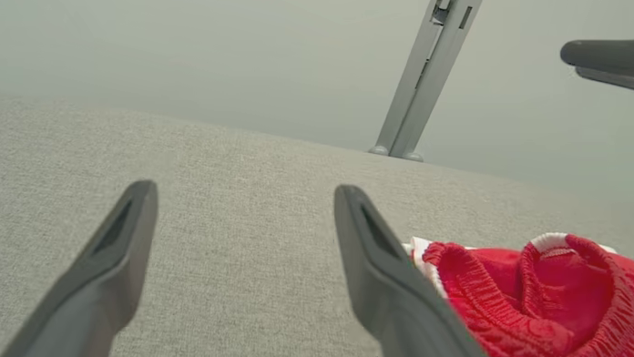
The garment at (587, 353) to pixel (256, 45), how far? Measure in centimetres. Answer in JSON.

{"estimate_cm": 58}

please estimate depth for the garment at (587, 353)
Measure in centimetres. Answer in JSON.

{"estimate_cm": 24}

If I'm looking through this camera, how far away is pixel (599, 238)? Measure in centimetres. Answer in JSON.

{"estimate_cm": 44}

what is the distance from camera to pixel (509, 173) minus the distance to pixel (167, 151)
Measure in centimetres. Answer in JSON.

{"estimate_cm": 50}

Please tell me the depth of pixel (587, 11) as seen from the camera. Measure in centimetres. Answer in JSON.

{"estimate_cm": 72}

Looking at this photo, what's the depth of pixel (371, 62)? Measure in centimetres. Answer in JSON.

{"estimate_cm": 72}

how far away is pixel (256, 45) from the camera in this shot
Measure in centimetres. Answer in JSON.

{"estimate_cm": 68}

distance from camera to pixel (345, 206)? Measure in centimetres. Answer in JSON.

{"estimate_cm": 10}

